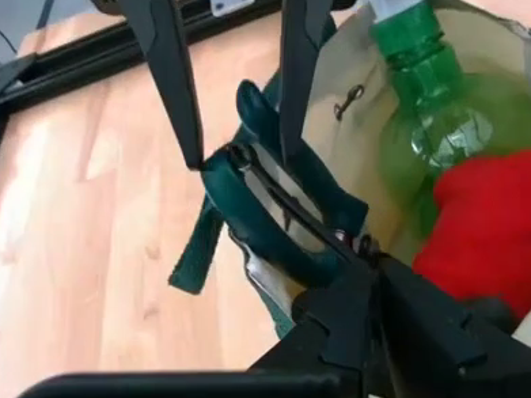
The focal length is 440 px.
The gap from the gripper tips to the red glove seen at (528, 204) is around 7.7 centimeters.
